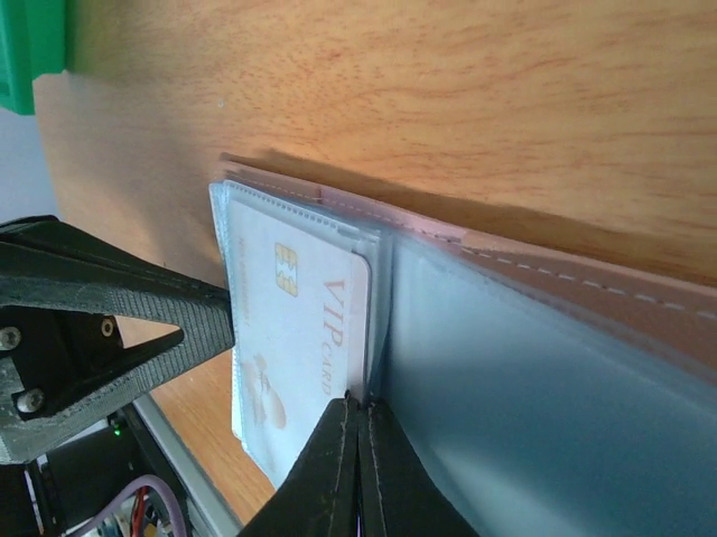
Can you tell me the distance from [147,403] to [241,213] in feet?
0.959

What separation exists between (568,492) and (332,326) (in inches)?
1.97

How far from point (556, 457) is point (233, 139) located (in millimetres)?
116

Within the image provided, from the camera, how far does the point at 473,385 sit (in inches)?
2.82

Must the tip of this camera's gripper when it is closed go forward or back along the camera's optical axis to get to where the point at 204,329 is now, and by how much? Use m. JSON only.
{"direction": "forward", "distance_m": 0.039}

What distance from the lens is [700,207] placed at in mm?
50

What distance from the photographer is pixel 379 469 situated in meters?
0.063

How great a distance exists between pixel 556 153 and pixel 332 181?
0.052 m

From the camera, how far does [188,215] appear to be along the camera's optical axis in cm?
17.6

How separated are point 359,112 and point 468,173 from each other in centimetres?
2.9

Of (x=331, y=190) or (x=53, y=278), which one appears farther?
(x=53, y=278)

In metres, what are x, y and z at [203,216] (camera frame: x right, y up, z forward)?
(-0.057, 0.018, 0.165)

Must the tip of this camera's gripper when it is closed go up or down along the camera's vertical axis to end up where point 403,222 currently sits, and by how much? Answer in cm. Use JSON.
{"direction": "up", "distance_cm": 4.2}

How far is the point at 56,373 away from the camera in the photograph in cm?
14.0

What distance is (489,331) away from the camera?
0.222ft

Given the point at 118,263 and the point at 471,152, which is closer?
the point at 471,152

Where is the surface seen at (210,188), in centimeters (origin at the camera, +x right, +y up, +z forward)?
(-4.6, 2.5, 14.1)

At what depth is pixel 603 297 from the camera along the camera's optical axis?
0.058 metres

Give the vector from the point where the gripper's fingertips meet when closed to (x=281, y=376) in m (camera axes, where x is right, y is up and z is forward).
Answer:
(-0.020, 0.005, 0.019)

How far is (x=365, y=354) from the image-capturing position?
3.37 inches

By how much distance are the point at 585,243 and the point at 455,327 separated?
0.92 inches

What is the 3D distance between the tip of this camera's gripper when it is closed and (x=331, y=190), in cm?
5.1

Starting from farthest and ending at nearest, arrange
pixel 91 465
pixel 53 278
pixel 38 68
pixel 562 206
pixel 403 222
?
pixel 91 465, pixel 38 68, pixel 53 278, pixel 403 222, pixel 562 206

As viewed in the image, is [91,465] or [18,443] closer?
[18,443]

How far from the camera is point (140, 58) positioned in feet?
0.584

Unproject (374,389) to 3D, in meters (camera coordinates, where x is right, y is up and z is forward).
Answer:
(0.004, -0.025, 0.090)

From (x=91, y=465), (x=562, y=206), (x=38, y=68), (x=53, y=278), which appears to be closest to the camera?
(x=562, y=206)
